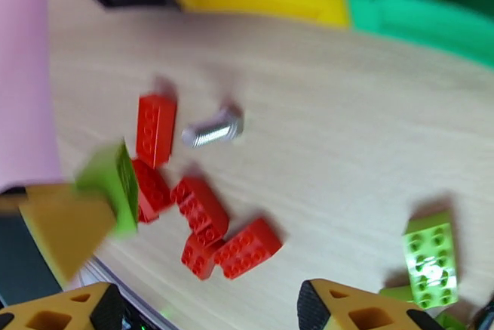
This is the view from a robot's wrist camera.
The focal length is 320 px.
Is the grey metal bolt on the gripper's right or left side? Looks like right.
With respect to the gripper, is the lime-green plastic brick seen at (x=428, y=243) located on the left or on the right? Right, judging by the image.
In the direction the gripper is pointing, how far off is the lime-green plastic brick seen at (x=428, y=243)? About 43 millimetres.
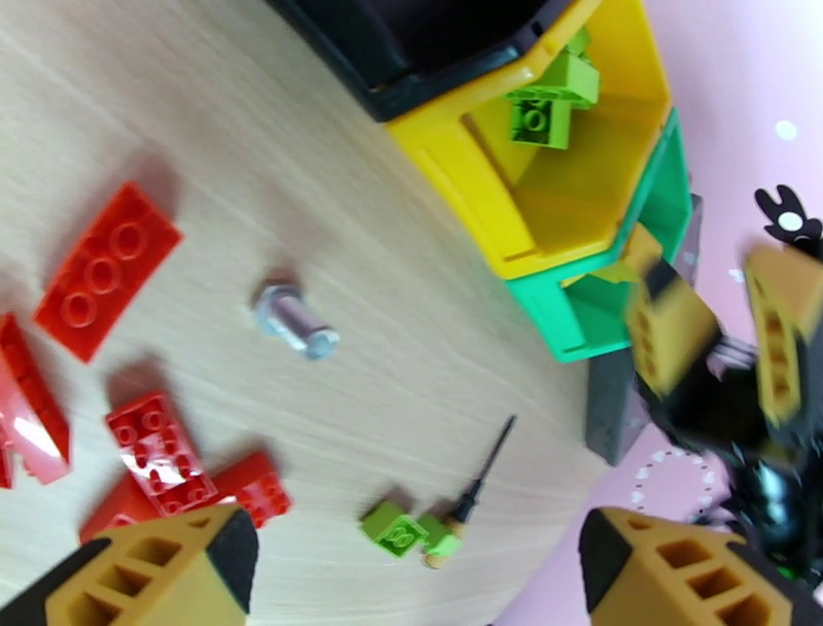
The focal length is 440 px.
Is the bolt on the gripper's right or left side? Looks like left.
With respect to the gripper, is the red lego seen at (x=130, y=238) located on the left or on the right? Left, judging by the image.
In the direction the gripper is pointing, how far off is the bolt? About 99 millimetres.
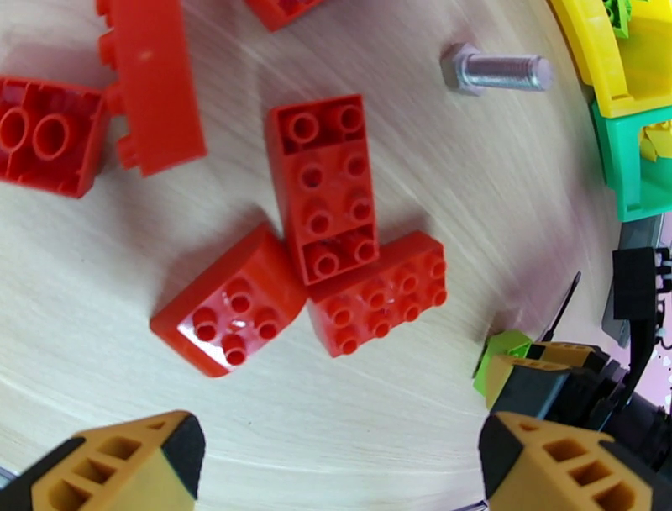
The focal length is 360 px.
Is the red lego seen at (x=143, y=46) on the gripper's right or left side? Looks like left.
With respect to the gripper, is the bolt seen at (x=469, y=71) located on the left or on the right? Right, judging by the image.
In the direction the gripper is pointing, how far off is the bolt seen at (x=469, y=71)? About 94 millimetres.
